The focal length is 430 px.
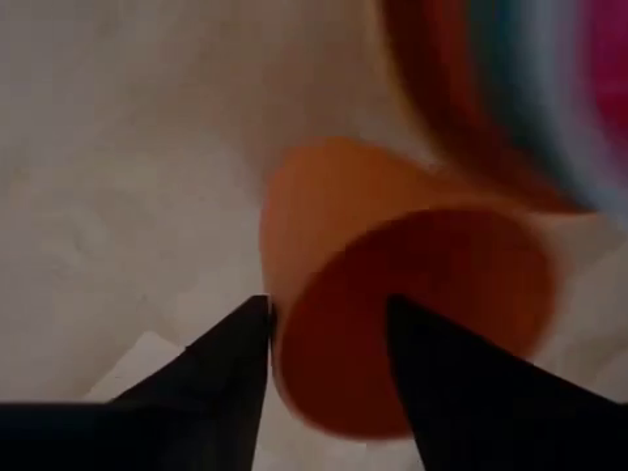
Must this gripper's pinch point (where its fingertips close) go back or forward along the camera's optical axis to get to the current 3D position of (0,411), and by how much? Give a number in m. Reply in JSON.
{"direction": "back", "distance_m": 0.077}

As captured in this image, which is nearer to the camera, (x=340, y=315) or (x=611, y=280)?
(x=340, y=315)

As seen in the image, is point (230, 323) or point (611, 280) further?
point (611, 280)

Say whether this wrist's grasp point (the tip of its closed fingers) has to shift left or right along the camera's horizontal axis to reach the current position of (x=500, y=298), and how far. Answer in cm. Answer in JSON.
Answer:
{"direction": "right", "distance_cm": 5.2}

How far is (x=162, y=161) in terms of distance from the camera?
0.174 m

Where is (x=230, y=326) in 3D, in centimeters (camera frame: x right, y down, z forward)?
(-1.7, 1.8, 8.3)

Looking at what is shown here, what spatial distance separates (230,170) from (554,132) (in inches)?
4.85

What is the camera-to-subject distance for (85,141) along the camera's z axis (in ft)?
0.538

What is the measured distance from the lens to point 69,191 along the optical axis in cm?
17.0

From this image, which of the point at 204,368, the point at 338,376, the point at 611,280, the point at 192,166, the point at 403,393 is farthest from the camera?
the point at 611,280

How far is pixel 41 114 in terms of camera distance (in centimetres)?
15.6

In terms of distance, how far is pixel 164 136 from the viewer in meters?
0.170

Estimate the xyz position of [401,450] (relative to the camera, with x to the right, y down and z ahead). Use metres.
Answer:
(0.058, 0.144, 0.285)

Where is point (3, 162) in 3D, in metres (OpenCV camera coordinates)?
(-0.124, -0.029, 0.160)

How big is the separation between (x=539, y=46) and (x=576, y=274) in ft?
0.665

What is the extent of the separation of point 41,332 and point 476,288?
0.633ft

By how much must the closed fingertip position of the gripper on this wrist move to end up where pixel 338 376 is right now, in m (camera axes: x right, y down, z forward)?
(0.004, 0.019, 0.010)

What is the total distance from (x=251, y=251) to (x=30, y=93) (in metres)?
0.110

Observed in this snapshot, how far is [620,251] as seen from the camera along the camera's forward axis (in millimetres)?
254

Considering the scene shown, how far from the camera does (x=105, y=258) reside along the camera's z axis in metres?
0.185

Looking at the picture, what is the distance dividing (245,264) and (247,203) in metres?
0.031

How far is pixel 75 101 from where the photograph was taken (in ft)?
0.516

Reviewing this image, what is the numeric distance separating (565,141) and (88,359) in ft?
0.715

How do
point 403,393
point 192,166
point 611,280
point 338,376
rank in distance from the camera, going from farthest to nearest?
point 611,280 → point 192,166 → point 338,376 → point 403,393

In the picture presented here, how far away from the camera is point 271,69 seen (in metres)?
0.170

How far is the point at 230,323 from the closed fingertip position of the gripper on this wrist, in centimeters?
3.2

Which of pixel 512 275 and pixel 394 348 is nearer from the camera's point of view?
pixel 394 348
